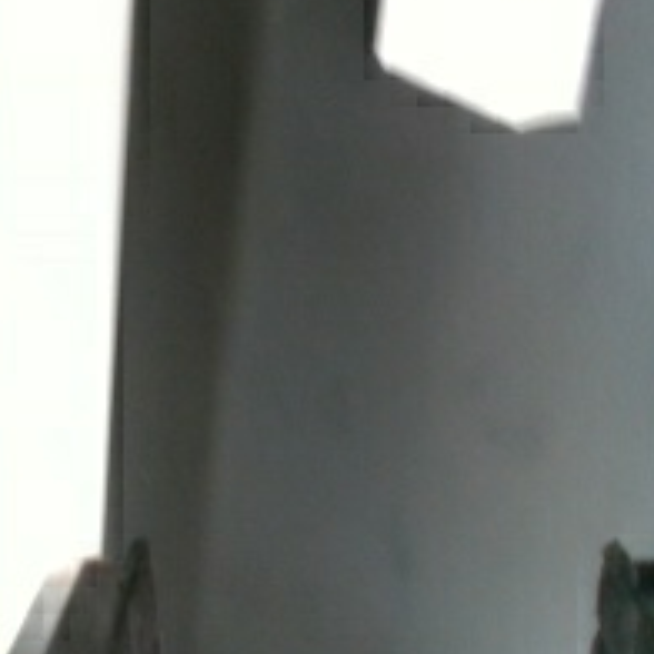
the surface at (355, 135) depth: 140 millimetres
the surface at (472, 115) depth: 135 millimetres
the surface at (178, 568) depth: 177 millimetres
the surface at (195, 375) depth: 160 millimetres
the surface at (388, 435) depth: 159 millimetres
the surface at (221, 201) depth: 147 millimetres
